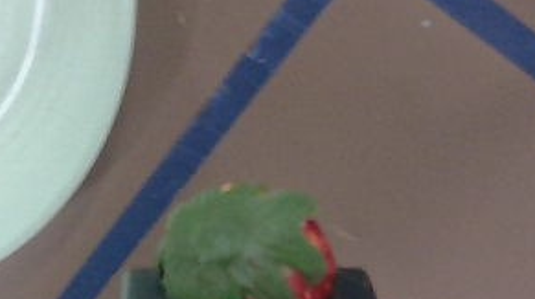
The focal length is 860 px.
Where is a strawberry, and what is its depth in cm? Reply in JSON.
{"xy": [247, 261], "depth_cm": 14.0}
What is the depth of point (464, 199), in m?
0.248
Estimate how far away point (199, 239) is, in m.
0.144
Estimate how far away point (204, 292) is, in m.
0.139
